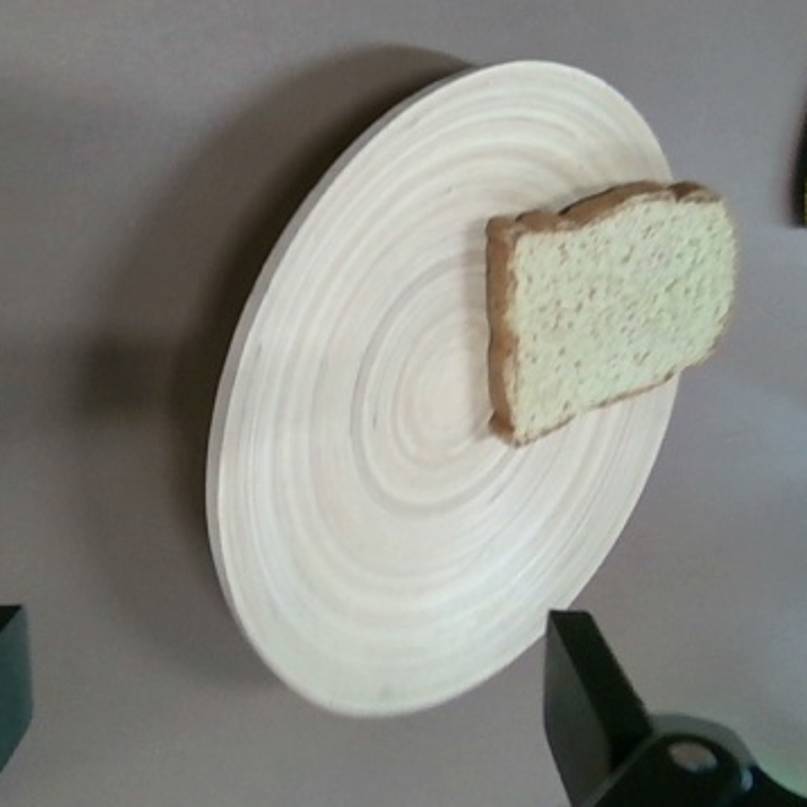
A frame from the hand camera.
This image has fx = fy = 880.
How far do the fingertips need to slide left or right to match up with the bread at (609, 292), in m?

right: 0.143

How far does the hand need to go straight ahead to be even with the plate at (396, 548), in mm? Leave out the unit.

255

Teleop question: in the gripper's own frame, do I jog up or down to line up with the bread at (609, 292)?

up

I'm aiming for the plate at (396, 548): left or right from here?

right

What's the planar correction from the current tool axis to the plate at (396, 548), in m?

right: 0.036 / down: 0.066

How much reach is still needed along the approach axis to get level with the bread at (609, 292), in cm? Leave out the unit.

27.7

